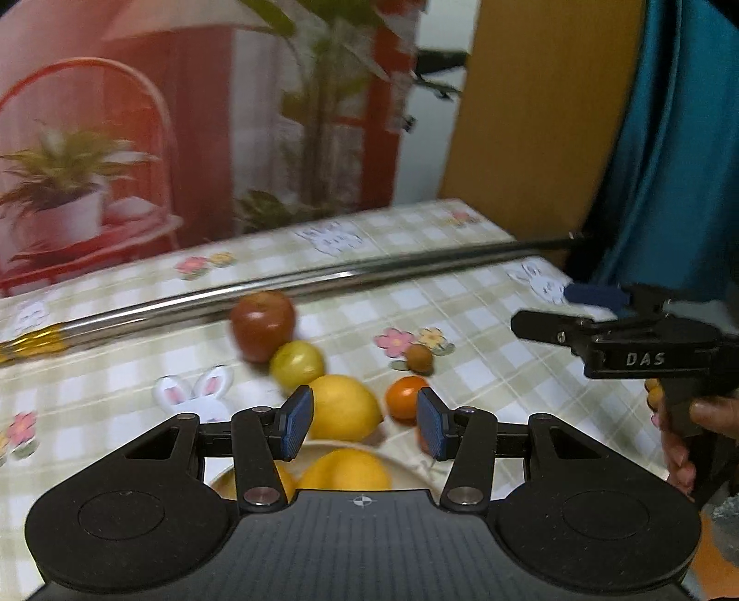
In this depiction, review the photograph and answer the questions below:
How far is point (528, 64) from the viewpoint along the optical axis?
450mm

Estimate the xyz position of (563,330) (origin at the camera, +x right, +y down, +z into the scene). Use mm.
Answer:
(113, 10, 171)

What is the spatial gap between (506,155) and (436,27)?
26.07 inches

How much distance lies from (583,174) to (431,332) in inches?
18.84

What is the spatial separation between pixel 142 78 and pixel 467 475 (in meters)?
0.633

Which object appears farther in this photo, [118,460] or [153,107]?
[153,107]

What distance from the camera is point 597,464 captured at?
0.199 feet

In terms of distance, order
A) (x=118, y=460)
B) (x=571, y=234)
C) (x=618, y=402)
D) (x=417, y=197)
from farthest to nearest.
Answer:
(x=417, y=197), (x=571, y=234), (x=618, y=402), (x=118, y=460)

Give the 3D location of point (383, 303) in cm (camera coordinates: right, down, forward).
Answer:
(2.3, -0.9, 39.6)

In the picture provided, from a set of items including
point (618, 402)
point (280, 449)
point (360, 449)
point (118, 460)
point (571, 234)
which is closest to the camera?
point (118, 460)

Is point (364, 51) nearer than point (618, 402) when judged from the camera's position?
No

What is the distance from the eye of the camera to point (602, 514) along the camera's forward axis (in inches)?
1.77

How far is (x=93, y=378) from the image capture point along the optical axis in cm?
26.1

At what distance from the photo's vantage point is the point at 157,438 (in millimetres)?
78

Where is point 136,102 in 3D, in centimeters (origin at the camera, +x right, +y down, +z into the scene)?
(-36.7, -34.1, 39.2)

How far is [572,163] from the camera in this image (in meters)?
0.524

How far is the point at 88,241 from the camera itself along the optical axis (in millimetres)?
479

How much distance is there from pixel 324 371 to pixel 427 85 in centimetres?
92.5

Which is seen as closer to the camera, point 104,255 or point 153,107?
point 153,107

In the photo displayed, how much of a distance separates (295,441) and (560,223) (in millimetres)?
689

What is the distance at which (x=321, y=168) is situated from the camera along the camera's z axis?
679 millimetres

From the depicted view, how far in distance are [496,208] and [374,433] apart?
554 mm

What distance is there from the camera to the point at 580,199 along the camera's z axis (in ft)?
1.828
